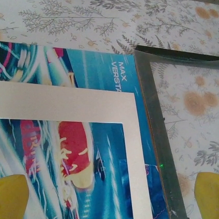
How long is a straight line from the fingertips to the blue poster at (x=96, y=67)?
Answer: approximately 23.4 cm
